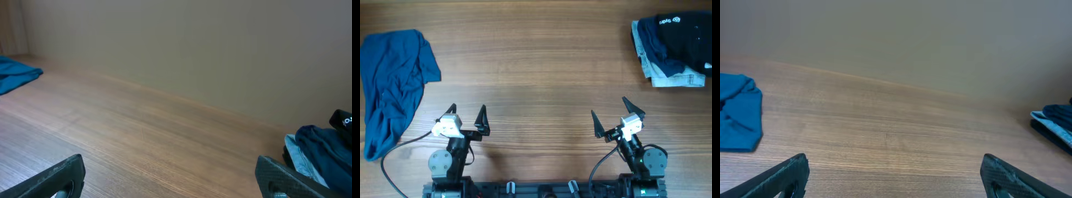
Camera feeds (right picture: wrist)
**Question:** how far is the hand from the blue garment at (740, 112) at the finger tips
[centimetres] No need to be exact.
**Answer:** 36 cm

